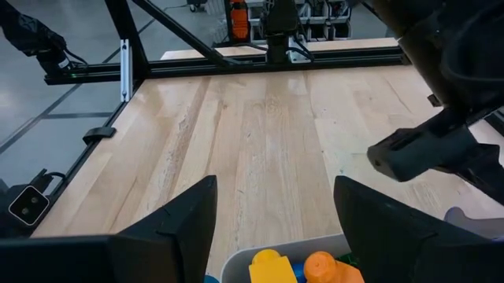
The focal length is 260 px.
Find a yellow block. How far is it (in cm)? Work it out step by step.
Location: (270, 271)
Edge pixels: (249, 269), (291, 269)
Apparent size = 291 − 249 = 42 px
Real size ≈ 3.2 cm
Distance = focal length × real size ÷ apparent size = 260 × 3.2 ÷ 42 = 19.8 cm
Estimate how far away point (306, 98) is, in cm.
54.1
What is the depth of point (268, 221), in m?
0.33
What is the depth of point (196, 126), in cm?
49.6
